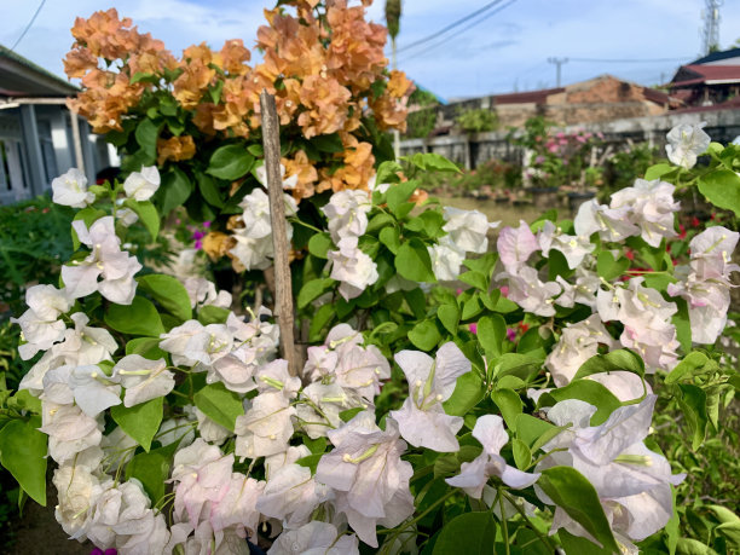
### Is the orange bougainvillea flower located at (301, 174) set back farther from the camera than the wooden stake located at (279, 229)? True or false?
true

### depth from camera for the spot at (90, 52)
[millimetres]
Approximately 1077 millimetres.

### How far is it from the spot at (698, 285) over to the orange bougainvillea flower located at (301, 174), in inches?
Best guess: 20.6 inches.

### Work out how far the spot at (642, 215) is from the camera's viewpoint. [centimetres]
About 87.1 centimetres from the camera.

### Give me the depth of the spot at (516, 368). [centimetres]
Estimated at 72.0 centimetres.

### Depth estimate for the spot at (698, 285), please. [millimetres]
835 millimetres or so.

